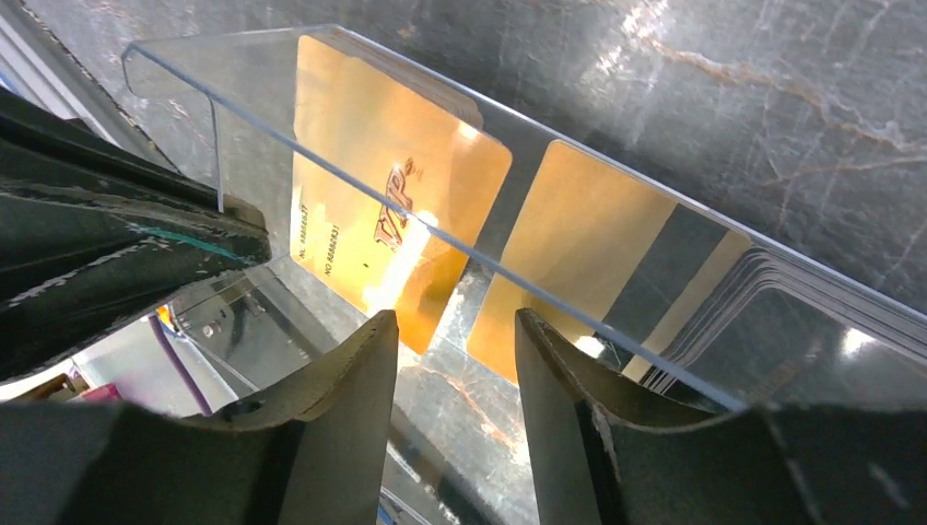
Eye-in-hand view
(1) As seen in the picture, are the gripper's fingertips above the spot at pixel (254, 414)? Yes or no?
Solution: Yes.
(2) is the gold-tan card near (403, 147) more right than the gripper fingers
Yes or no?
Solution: no
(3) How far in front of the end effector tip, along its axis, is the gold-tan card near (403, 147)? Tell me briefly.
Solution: The gripper's remaining advance to be level with the gold-tan card near (403, 147) is 0.028 m.
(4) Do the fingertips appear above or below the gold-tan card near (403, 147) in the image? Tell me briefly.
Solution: The fingertips appear below the gold-tan card near (403, 147) in the image.
